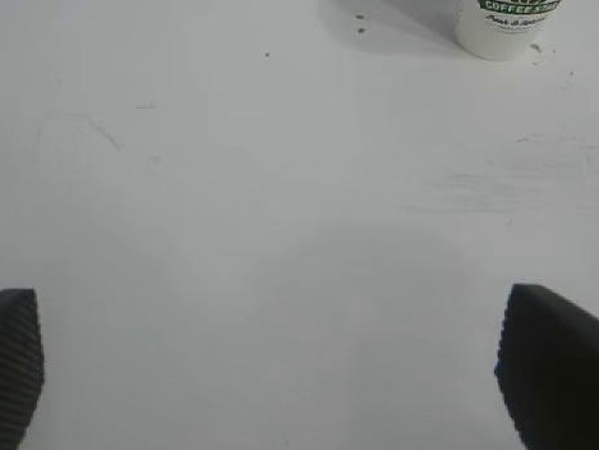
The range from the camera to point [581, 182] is 0.42 m.
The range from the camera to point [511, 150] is 0.43 m.
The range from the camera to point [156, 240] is 0.39 m.
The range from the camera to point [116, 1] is 0.47 m.
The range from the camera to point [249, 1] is 0.48 m.
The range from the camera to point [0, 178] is 0.40 m.
